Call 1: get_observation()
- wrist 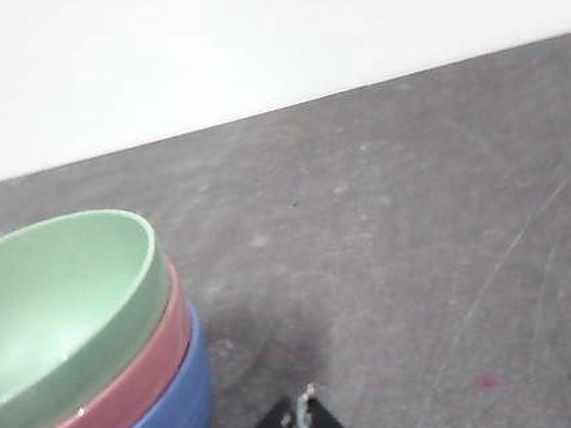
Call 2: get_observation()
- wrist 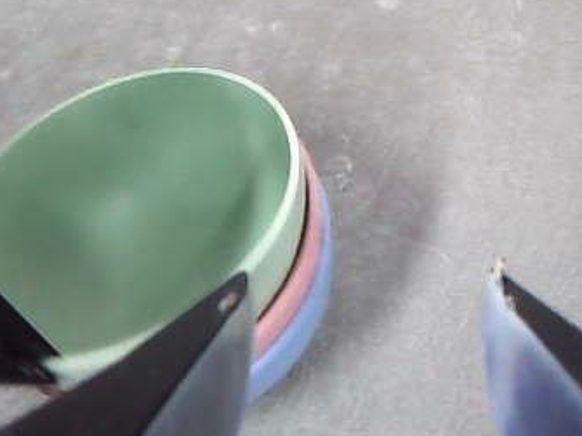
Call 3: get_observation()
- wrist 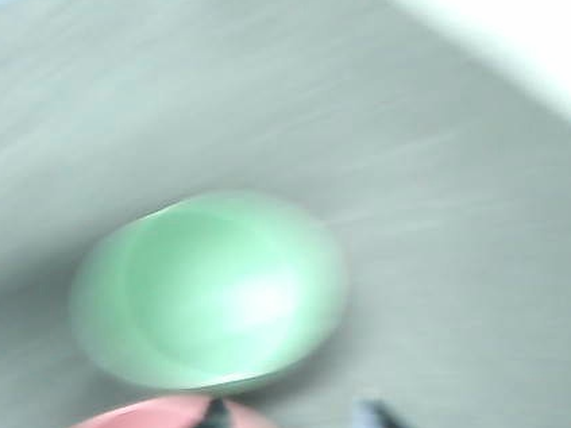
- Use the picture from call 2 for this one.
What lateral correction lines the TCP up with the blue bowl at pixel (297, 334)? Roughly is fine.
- The side offset from the fingertips to the blue bowl at pixel (297, 334) works out to 29mm left.
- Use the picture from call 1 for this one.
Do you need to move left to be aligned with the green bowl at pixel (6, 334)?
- Yes
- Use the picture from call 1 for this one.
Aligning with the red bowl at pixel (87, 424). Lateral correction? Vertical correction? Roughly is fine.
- To aim the arm at the red bowl at pixel (87, 424), jog it 73mm left and 46mm down.
